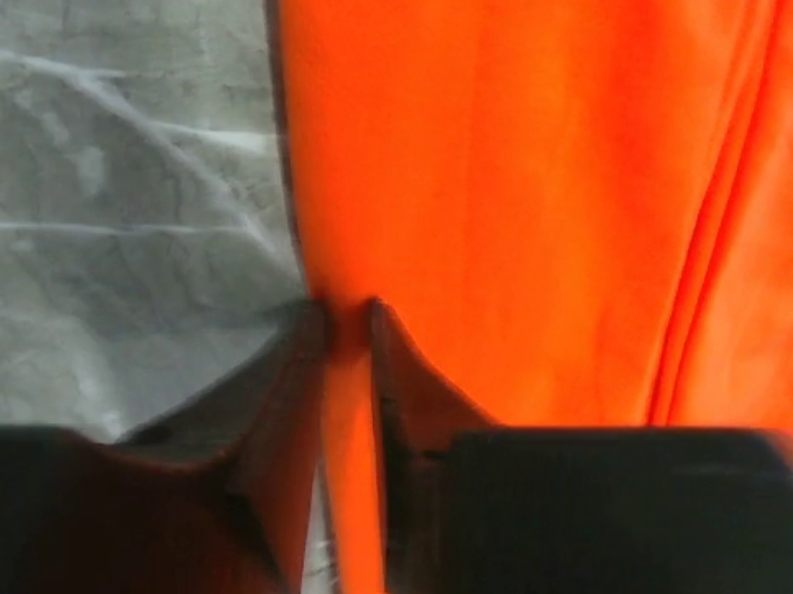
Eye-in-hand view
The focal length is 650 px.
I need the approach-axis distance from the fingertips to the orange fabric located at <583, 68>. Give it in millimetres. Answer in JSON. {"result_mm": 43}
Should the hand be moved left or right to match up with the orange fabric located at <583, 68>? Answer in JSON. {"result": "right"}
